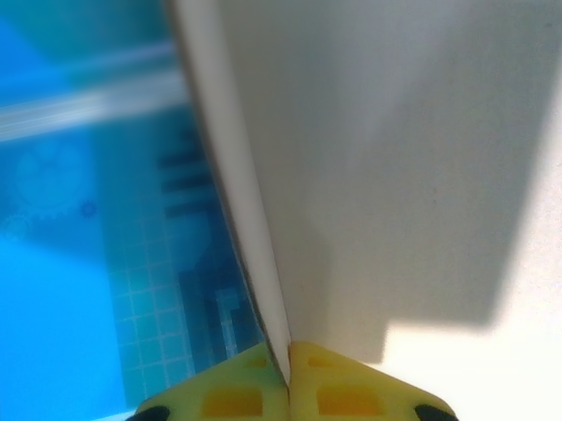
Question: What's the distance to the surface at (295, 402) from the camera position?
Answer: 0.064 meters

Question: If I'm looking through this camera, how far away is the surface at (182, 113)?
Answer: 0.682 meters

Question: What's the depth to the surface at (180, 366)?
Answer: 0.600 meters

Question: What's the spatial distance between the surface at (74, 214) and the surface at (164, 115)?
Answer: 0.222 meters

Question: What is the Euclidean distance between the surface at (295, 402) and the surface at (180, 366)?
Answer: 0.595 meters

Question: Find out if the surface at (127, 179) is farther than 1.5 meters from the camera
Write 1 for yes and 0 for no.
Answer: 0

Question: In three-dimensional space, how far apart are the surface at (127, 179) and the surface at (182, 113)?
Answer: 0.146 meters

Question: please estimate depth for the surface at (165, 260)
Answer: 0.633 meters

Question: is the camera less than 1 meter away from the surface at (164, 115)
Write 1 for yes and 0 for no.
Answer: 1

